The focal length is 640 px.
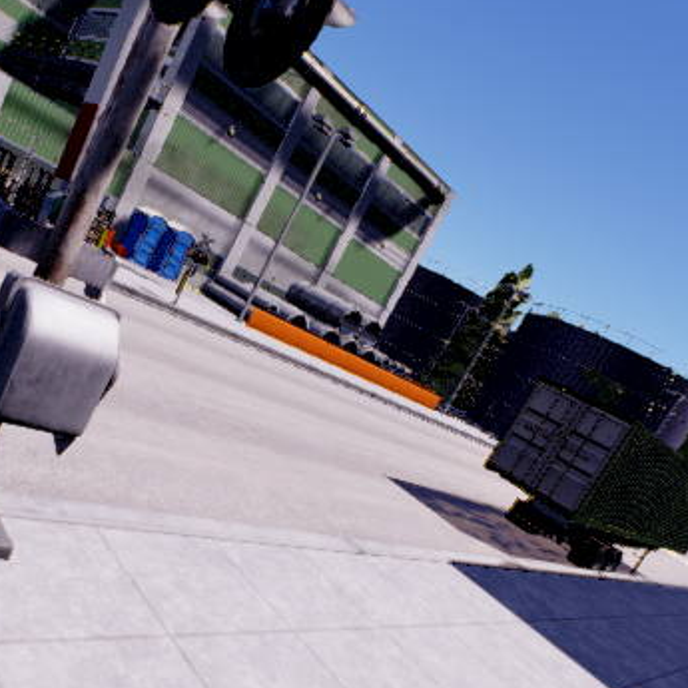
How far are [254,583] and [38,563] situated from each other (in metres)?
1.97

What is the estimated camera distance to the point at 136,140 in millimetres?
34954

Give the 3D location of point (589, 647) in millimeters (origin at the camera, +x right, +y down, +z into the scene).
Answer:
(3352, 4235, 8913)

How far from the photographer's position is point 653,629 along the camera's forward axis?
1250 cm

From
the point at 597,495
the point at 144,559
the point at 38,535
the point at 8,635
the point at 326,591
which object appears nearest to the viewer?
the point at 8,635

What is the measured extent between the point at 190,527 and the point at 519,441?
10680 millimetres

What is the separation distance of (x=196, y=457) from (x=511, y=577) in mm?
5574

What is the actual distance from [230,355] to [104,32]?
31465mm

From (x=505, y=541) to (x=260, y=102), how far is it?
102 feet

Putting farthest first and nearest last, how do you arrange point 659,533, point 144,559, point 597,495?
point 659,533 → point 597,495 → point 144,559

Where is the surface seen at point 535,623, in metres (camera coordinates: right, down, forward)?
(2.54, 3.80, 8.63)

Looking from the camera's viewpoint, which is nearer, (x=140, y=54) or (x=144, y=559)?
(x=140, y=54)

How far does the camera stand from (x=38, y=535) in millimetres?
4103

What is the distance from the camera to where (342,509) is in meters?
9.95

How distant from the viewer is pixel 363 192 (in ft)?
151

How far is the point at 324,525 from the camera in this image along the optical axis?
869cm

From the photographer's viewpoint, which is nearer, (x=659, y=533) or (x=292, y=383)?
(x=659, y=533)

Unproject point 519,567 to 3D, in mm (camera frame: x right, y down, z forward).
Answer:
(3042, 3995, 11381)

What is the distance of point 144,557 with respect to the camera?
4618mm

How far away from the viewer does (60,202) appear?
101 ft

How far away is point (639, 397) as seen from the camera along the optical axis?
6014cm

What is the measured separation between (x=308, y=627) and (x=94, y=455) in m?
3.19
